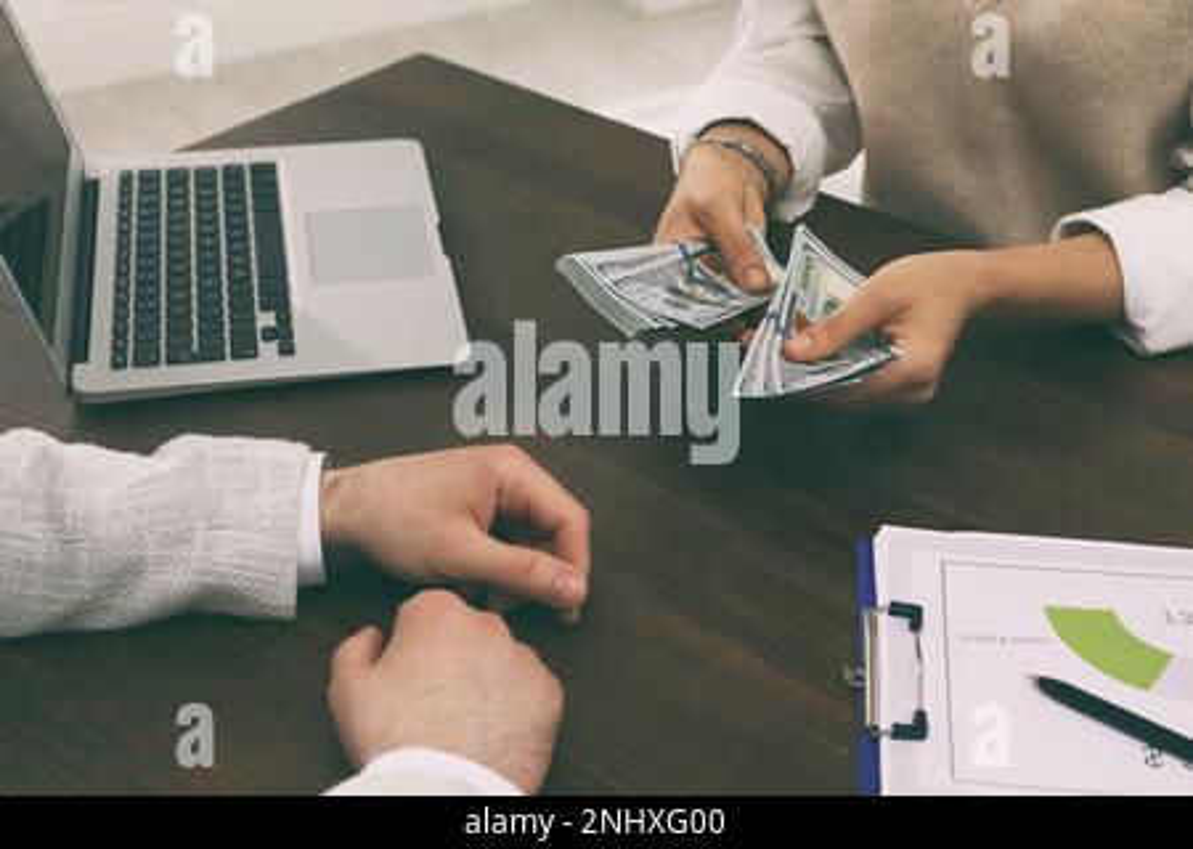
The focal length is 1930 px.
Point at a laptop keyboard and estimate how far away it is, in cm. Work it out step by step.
Pixel: (200, 266)
Edges: (186, 364), (213, 165)
Apparent size = √((213 - 186)² + (364 - 165)²) = 201 px
True size ≈ 20.6 cm
Distance from the camera = focal length · true size / apparent size = 1930 · 20.6 / 201 = 197.8 cm
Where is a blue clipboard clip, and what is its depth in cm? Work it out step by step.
Pixel: (873, 675)
Edges: (884, 606), (892, 738)
Apparent size = √((892 - 884)² + (738 - 606)²) = 132 px
True size ≈ 11.0 cm
Distance from the camera = focal length · true size / apparent size = 1930 · 11.0 / 132 = 160.8 cm
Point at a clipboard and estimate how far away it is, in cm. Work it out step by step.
Pixel: (873, 675)
Edges: (870, 539), (881, 791)
Apparent size = √((881 - 870)² + (791 - 539)²) = 252 px
True size ≈ 20.4 cm
Distance from the camera = focal length · true size / apparent size = 1930 · 20.4 / 252 = 156.2 cm
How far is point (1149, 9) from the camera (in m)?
2.007
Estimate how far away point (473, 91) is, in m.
2.374
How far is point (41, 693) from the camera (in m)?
1.591
